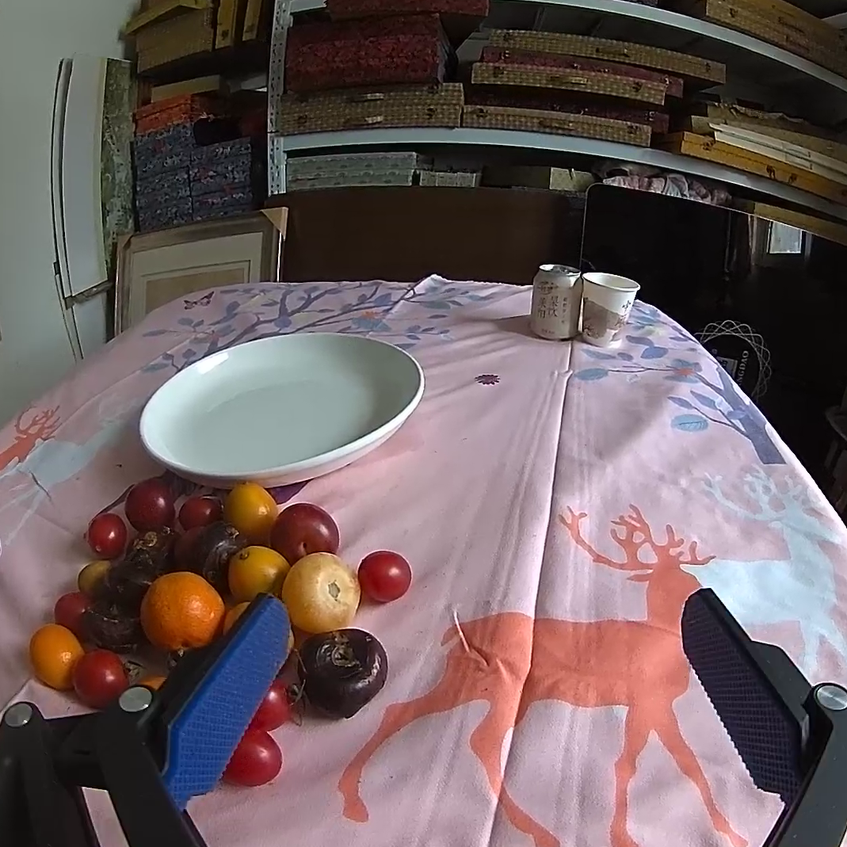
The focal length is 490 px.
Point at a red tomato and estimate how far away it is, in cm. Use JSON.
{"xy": [386, 574], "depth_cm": 25.2}
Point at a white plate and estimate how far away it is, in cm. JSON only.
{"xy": [293, 406], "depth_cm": 42.8}
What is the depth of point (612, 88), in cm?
101.5
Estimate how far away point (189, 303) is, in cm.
71.6
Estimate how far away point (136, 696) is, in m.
0.06
